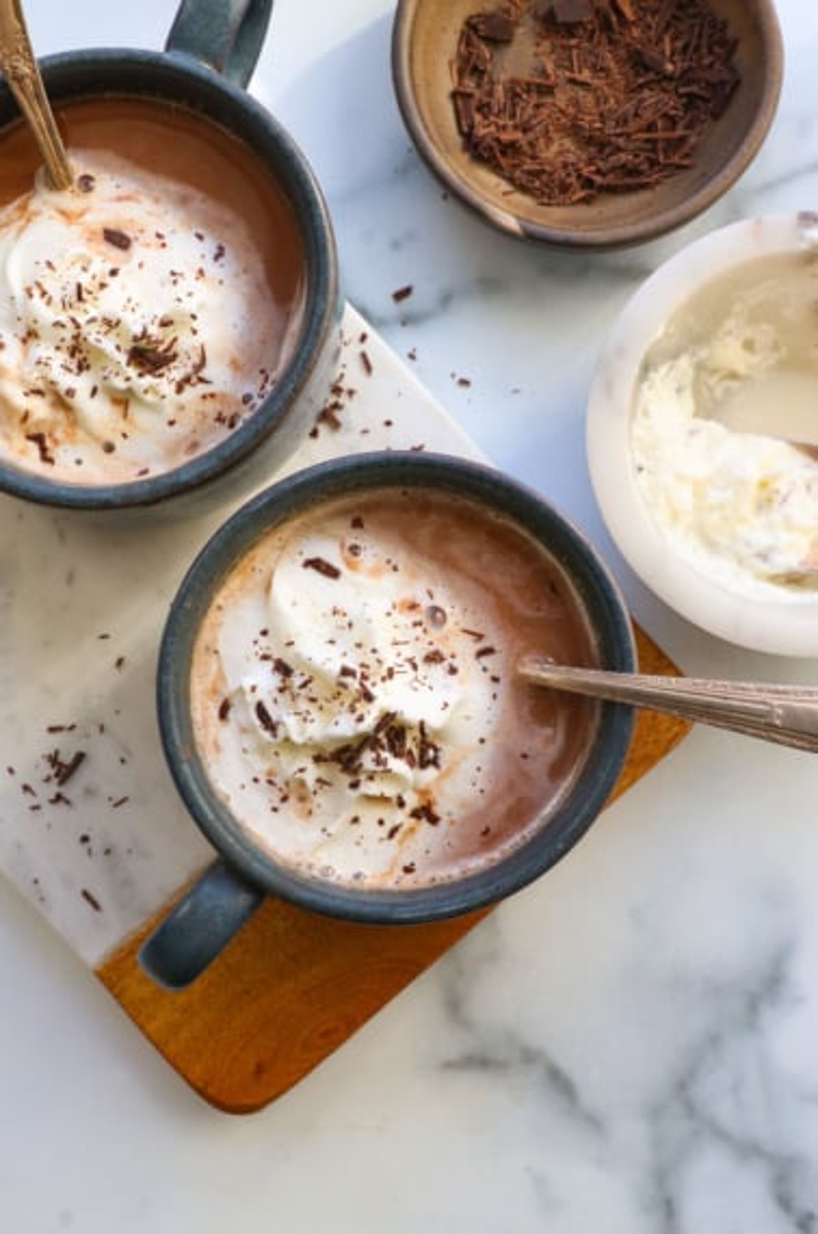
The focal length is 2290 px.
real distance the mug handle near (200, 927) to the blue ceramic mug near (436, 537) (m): 0.103
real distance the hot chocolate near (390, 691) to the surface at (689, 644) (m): 0.092
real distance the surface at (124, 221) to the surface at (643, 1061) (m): 0.234
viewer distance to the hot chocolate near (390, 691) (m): 0.487
